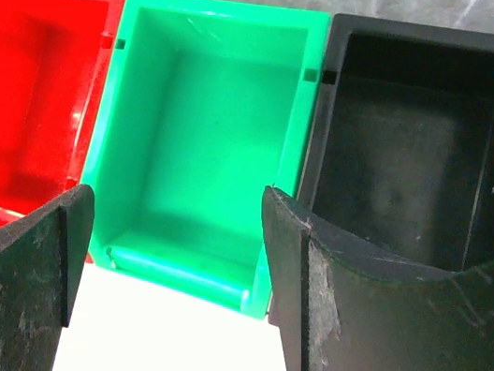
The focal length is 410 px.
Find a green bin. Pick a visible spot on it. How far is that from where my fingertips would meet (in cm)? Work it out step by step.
Where the fingertips would meet: at (176, 195), depth ≈ 14.9 cm
Green bin: at (213, 78), depth ≈ 30.6 cm
Ahead = object depth - fingertip depth = 30.6 - 14.9 = 15.7 cm
Right of the fingertips ≈ 2.2 cm
Down from the fingertips ≈ -6.8 cm
Straight-line distance = √(ahead² + right² + down²) = √(15.7² + 2.2² + (-6.8)²) = 17.3 cm
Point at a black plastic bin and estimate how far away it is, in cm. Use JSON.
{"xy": [443, 173], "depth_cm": 26.0}
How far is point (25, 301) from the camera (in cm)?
8.8
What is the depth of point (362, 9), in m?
0.29
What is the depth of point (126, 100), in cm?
25.3
